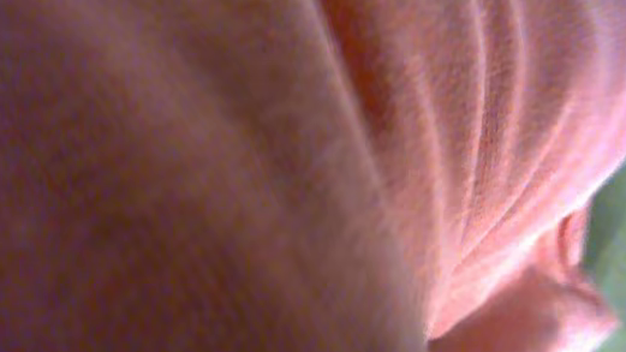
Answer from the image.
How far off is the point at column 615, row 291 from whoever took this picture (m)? 0.594 m
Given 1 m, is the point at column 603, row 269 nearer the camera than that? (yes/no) yes
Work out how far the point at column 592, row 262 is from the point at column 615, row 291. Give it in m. 0.139 m
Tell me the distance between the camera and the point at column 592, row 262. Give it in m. 0.518 m
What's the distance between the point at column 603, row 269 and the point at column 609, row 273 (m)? 0.029 m
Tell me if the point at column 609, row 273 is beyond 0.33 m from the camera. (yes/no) yes
